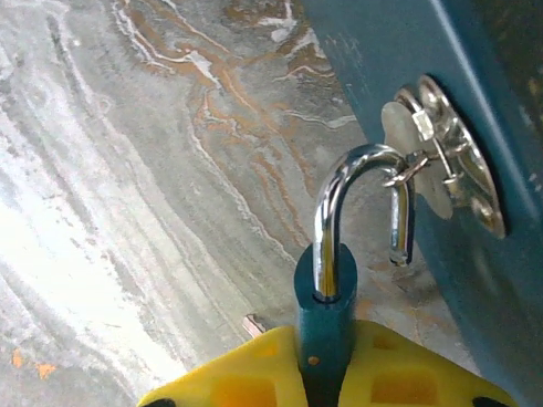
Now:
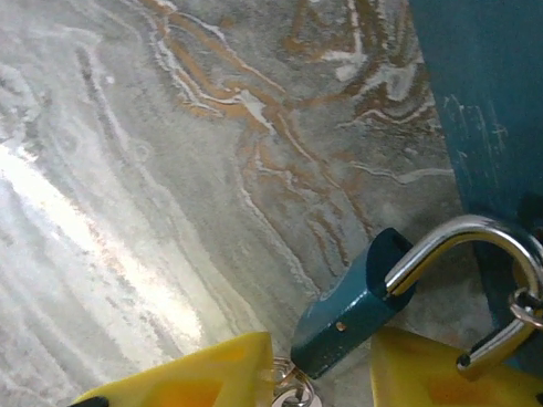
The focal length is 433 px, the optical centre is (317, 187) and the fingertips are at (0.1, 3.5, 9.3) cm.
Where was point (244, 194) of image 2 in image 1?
[195, 140]
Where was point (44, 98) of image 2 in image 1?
[17, 59]
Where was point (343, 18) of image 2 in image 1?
out of view
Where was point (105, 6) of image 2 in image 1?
out of view
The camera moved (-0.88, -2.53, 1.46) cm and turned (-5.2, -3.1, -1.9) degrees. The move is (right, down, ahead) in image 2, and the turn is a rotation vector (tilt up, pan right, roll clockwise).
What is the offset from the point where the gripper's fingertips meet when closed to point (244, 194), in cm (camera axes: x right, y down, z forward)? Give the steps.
Same point in image 1: (195, 140)
Lens distortion: small
Corrected for the turn = (195, 140) rotated by (5.2, 3.1, 1.9) degrees = (221, 97)
Shift in y = 97 - 194 = -97 px
Pixels from centre = 97 - 187 = -90 px
Depth = (focal length × move down - pixels from centre × move ahead) / shift = (433 × (-2.53) - (-90) × 1.46) / (-97) = (-1095.49 - (-131.4)) / (-97) = -964.09 / (-97) = 9.9 cm
Right of the camera = (x - centre x) × depth / focal length = (244 - 317) × 9.9 / 433 = -1.7 cm
Down from the camera = (y - centre y) × depth / focal length = (194 - 187) × 9.9 / 433 = 0.2 cm
From the fingertips = (right, down, depth) - fingertips = (-1.7, 0.2, 9.9) - (0.1, 3.5, 9.3) = (-1.8, -3.3, 0.6) cm
Would the fingertips close on that exact spot? no
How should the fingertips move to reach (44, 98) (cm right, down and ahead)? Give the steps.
Same point in image 1: (17, 59)
Lens distortion: small
Corrected for the turn = (17, 59) rotated by (5.2, 3.1, 1.9) degrees = (47, 11)
Shift in y = 11 - 98 = -87 px
Pixels from centre = 11 - 187 = -176 px
Depth = (focal length × move down - pixels from centre × move ahead) / shift = (433 × (-2.53) - (-176) × 1.46) / (-87) = (-1095.49 - (-256.96)) / (-87) = -838.53 / (-87) = 9.6 cm
Right of the camera = (x - centre x) × depth / focal length = (44 - 317) × 9.6 / 433 = -6.1 cm
Down from the camera = (y - centre y) × depth / focal length = (98 - 187) × 9.6 / 433 = -2.0 cm
From the fingertips = (right, down, depth) - fingertips = (-6.1, -2.0, 9.6) - (0.1, 3.5, 9.3) = (-6.2, -5.5, 0.3) cm
Would the fingertips close on that exact spot? no
